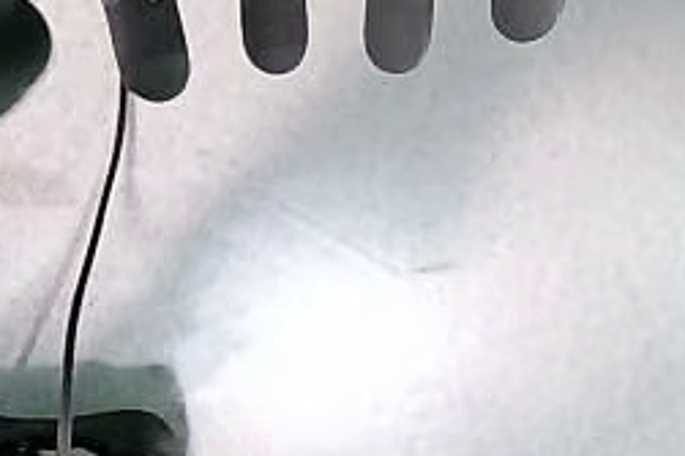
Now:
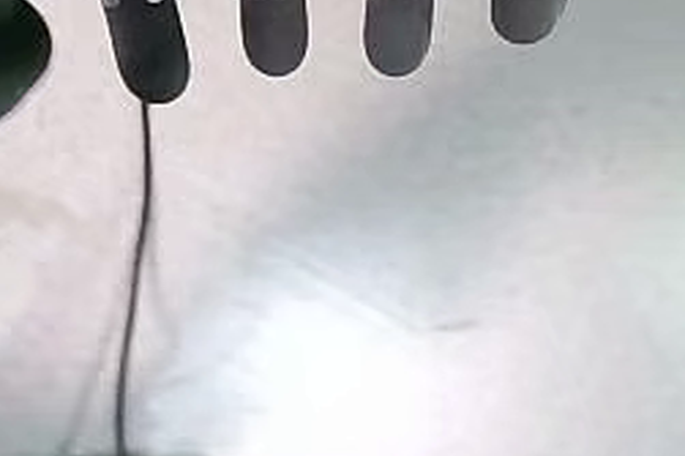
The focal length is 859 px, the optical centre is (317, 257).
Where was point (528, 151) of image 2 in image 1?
[511, 97]
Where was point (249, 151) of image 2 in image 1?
[235, 94]
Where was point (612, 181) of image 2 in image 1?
[595, 128]
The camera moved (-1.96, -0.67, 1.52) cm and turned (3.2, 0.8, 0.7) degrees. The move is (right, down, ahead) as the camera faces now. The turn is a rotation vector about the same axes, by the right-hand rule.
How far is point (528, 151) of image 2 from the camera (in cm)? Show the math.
In image 1: (511, 97)
Lens distortion: small
With the camera's turn undone = (511, 97) rotated by (-3.2, -0.8, -0.7) degrees = (495, 144)
Disparity in x = 495 - 528 = -33 px
Pixels from centre = 495 - 317 = 178 px
Depth = (focal length × move right - pixels from centre × move ahead) / disparity = (859 × (-1.96) - 178 × 1.52) / (-33) = (-1683.64 - 270.56) / (-33) = -1954.2 / (-33) = 59.2 cm
